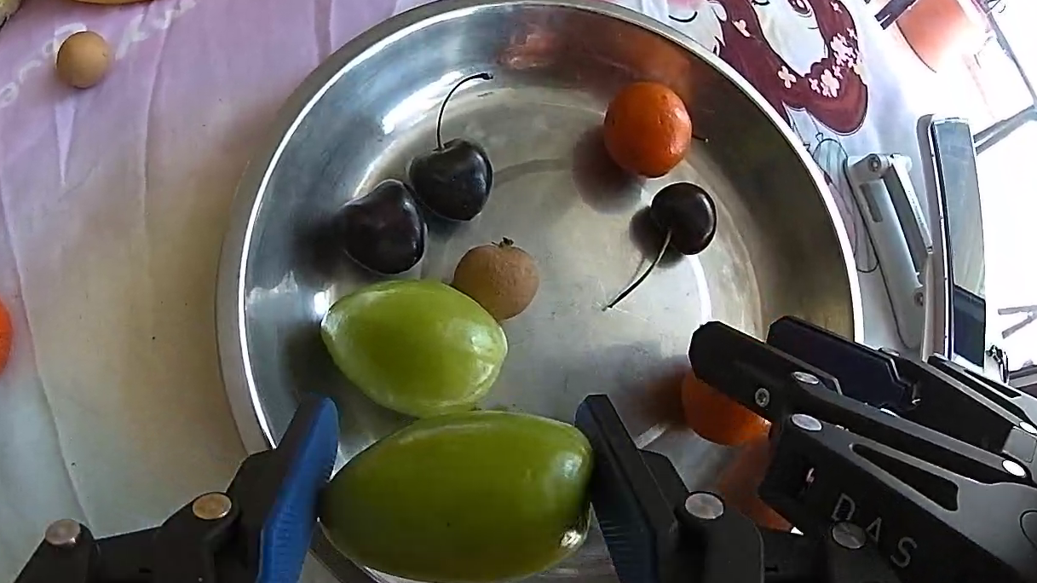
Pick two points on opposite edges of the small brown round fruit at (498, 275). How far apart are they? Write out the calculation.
Physical size ≈ 2.5 cm
Endpoints: (467, 252), (531, 300)
Size in pixels = √((531 − 467)² + (300 − 252)²) = 80 px
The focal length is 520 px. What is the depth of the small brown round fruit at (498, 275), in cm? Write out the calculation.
Depth = focal length × physical size / size in pixels = 520 × 2.5 / 80 = 16.2 cm
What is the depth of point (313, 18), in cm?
19.6
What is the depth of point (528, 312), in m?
0.18
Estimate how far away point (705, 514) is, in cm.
6.9
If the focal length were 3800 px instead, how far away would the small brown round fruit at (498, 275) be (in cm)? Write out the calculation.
Depth = focal length × physical size / size in pixels = 3800 × 2.5 / 80 = 118.8 cm
